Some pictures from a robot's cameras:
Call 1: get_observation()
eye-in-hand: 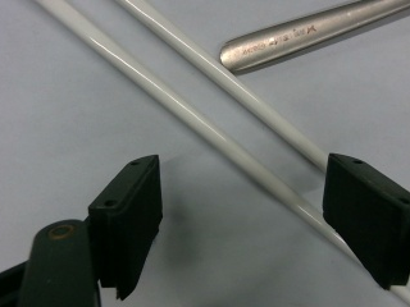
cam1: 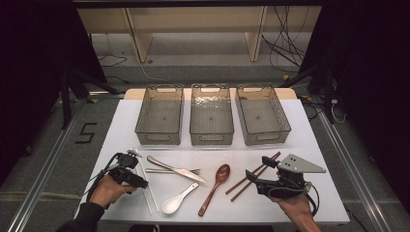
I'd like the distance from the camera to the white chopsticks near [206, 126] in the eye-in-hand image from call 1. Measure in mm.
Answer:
112
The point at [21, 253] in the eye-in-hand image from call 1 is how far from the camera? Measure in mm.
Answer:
116
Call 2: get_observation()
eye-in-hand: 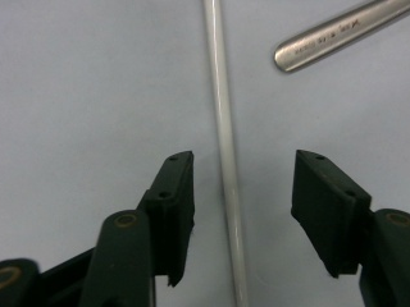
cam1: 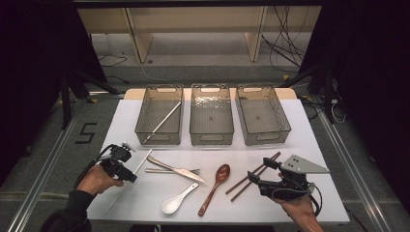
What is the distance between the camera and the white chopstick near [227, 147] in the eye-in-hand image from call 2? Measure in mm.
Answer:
126
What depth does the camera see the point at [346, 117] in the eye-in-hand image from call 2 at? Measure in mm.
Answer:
123
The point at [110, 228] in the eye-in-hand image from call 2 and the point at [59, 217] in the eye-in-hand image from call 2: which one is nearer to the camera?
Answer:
point at [110, 228] in the eye-in-hand image from call 2
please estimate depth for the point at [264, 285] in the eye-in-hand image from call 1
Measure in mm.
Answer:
116
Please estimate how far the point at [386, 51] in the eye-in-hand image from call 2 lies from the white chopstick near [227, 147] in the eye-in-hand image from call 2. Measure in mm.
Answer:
83
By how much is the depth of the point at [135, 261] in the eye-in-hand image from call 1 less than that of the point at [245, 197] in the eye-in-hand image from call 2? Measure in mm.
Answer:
56
